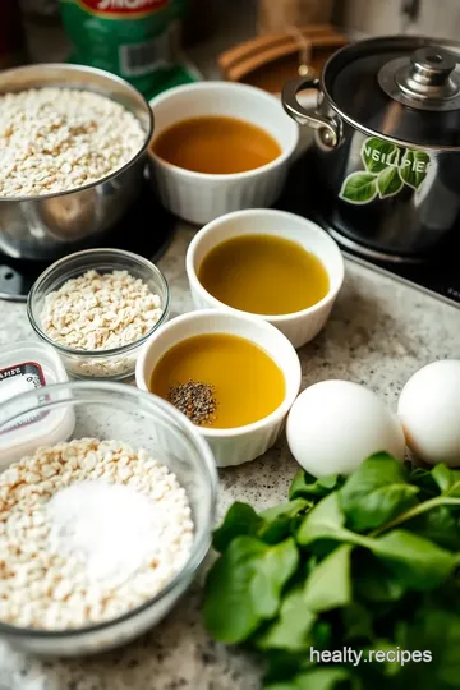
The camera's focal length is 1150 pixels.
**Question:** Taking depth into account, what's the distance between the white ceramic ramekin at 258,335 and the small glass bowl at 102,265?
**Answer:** Straight line: 4.2 in.

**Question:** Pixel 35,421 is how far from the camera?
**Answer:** It's about 23.0 in away.

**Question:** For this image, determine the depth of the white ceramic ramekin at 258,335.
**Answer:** It's about 24.2 in away.

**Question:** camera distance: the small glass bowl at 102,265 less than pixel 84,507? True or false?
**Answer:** false

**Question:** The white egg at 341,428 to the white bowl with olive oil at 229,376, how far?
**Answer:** Somewhere around 3.2 in.

